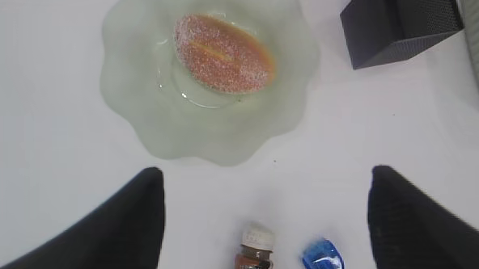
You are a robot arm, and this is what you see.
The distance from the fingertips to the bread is 28cm.
